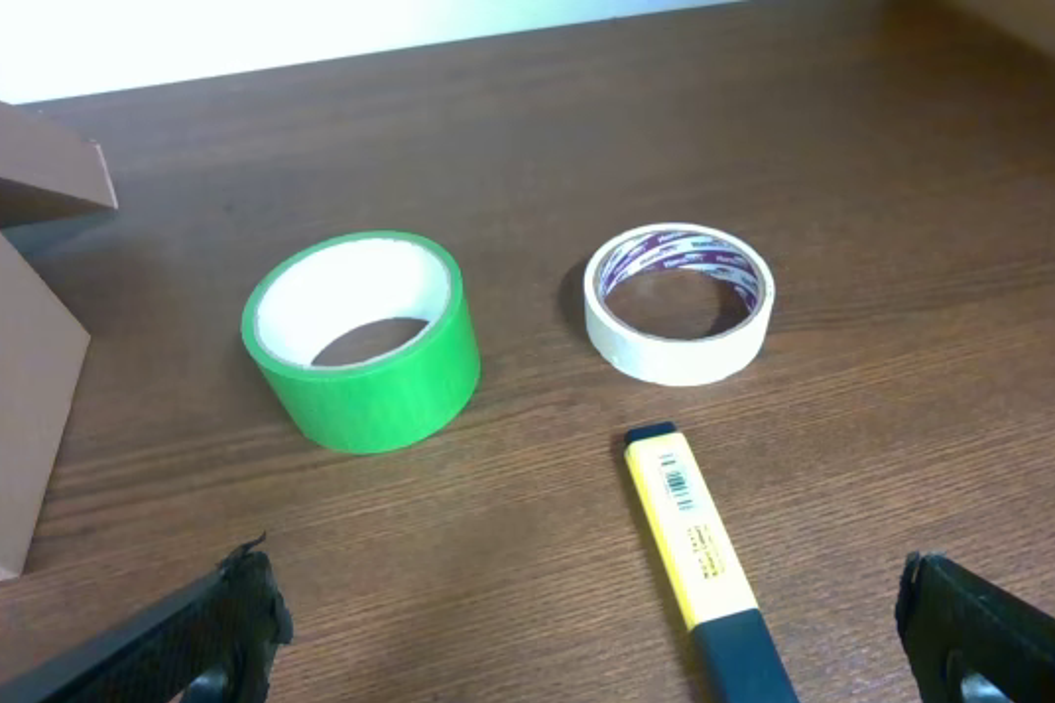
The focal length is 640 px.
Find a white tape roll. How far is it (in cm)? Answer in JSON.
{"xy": [660, 247], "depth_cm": 33.7}
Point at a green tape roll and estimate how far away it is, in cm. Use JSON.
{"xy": [371, 276], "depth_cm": 30.0}
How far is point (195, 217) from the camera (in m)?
0.39
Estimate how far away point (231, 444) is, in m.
0.28
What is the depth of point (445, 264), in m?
0.27
